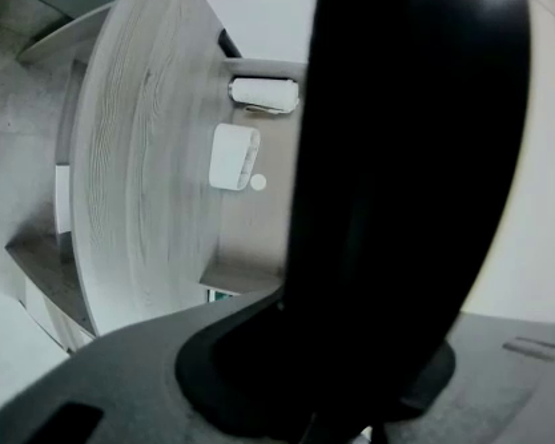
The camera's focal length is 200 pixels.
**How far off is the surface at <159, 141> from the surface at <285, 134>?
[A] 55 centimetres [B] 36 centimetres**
[B]

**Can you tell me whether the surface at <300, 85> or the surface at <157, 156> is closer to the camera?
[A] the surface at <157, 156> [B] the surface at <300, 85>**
[A]

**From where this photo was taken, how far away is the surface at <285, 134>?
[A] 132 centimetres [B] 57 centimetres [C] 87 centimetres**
[B]

